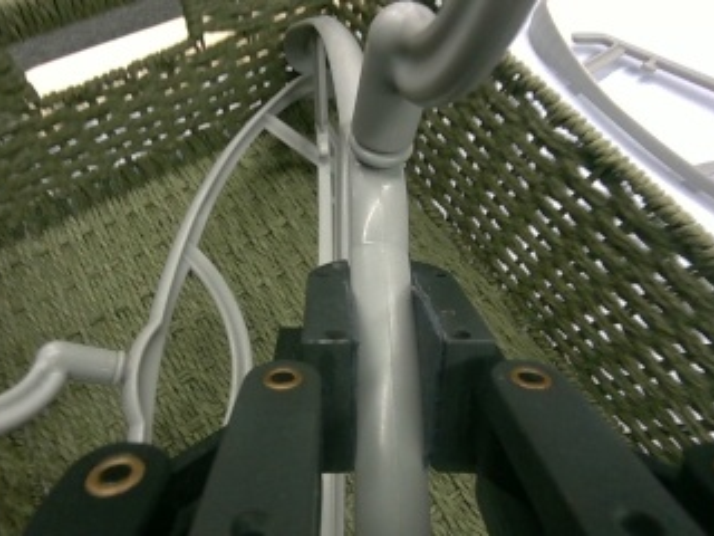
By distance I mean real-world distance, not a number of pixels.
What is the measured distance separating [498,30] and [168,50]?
0.778 ft

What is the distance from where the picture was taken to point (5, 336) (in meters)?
0.240

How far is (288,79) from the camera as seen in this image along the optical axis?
309 mm

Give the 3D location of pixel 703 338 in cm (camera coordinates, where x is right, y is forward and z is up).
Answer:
(12.8, 18.3, -2.6)

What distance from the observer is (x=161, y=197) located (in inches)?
11.17

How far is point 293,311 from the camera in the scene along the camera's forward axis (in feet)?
0.853

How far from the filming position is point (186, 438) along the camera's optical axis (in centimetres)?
22.5

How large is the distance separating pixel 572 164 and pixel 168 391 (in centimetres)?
20.9

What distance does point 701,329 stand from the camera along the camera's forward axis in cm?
18.1

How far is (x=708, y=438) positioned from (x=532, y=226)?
0.112 meters

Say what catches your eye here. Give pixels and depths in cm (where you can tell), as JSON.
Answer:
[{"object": "table hanger", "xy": [659, 150]}, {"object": "basket wall", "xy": [579, 244], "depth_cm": 20.9}]

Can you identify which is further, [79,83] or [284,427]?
[79,83]

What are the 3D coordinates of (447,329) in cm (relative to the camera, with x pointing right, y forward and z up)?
(1.5, 8.1, -1.0)

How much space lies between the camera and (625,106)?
0.356 metres

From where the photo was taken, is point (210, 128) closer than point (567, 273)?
No

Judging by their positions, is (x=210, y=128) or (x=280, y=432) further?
(x=210, y=128)

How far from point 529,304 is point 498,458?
202 mm

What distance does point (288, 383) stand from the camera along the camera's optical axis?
7.2cm
